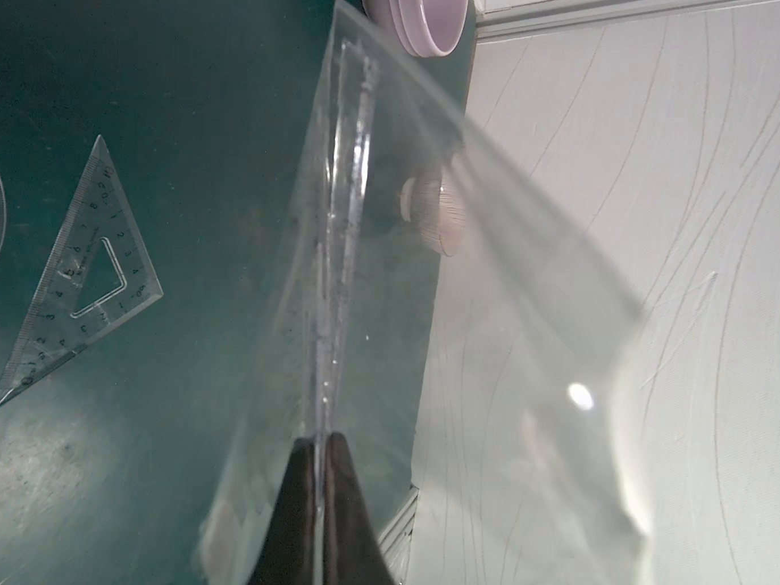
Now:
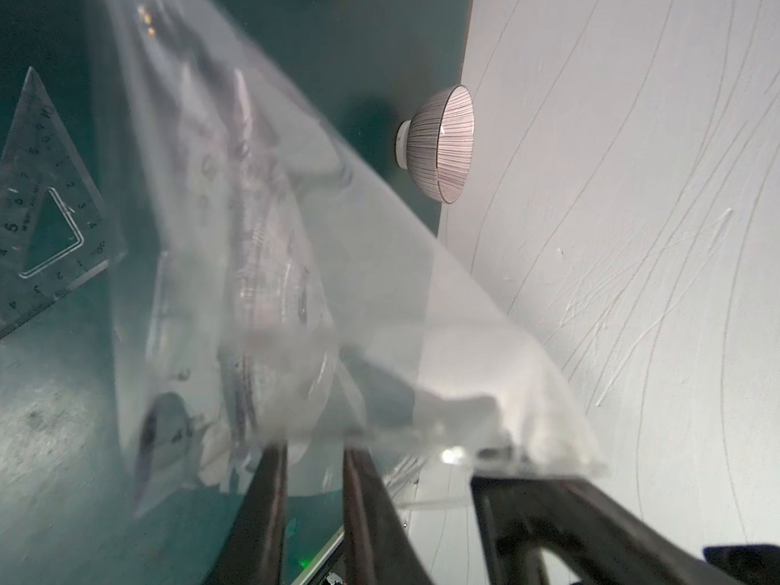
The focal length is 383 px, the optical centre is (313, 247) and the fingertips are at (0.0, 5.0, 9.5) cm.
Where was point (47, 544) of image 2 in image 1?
[64, 578]
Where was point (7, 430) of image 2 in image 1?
[43, 461]
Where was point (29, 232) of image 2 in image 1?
[83, 276]
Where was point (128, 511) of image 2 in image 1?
[141, 550]
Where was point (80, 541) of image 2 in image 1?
[94, 578]
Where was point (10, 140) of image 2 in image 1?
[76, 196]
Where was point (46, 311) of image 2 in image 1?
[88, 348]
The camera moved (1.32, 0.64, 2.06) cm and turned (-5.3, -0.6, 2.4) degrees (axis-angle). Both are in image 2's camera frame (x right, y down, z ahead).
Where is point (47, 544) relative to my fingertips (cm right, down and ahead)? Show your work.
Same point in image 1: (64, 578)
Lens distortion: small
Corrected for the turn = (64, 578) rotated by (5.3, 0.6, -2.4) degrees = (99, 528)
Shift in x = 99 - 47 = 52 px
Pixels from centre = 99 - 313 = -214 px
Depth = (focal length * move right - pixels from centre * move ahead) / shift = (383 * 1.32 - (-214) * 2.06) / 52 = (505.56 - (-440.84)) / 52 = 946.4 / 52 = 18.2 cm
Right of the camera: about -12.7 cm
Down from the camera: about 13.3 cm
From the fingertips = (right, down, depth) - fingertips = (-12.7, 13.3, 18.2) - (0.0, 5.0, 9.5) = (-12.7, 8.3, 8.7) cm
If I closed now, would that point be between the fingertips? no
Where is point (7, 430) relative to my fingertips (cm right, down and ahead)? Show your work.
Same point in image 1: (43, 461)
Lens distortion: small
Corrected for the turn = (43, 461) rotated by (5.3, 0.6, -2.4) degrees = (69, 426)
Shift in x = 69 - 7 = 62 px
Pixels from centre = 69 - 313 = -244 px
Depth = (focal length * move right - pixels from centre * move ahead) / shift = (383 * 1.32 - (-244) * 2.06) / 62 = (505.56 - (-502.64)) / 62 = 1008.2 / 62 = 16.3 cm
Right of the camera: about -13.1 cm
Down from the camera: about 7.3 cm
From the fingertips = (right, down, depth) - fingertips = (-13.1, 7.3, 16.3) - (0.0, 5.0, 9.5) = (-13.1, 2.3, 6.8) cm
If I closed now, would that point be between the fingertips? no
